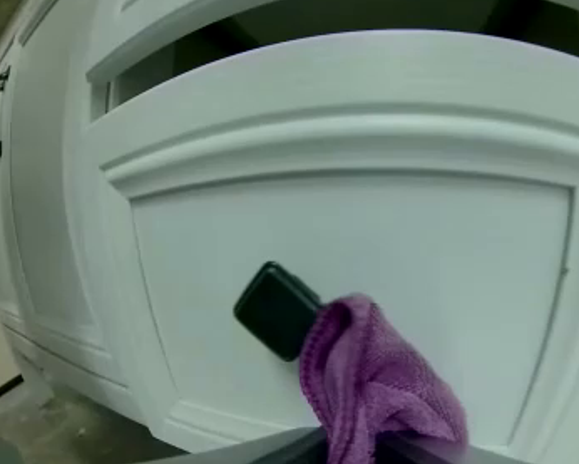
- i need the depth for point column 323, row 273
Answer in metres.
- 0.098 m
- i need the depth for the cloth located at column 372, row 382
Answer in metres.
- 0.083 m
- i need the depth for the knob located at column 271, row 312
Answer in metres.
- 0.089 m
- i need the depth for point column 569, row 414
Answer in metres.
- 0.051 m
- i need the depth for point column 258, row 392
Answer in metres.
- 0.118 m
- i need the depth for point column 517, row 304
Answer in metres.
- 0.068 m
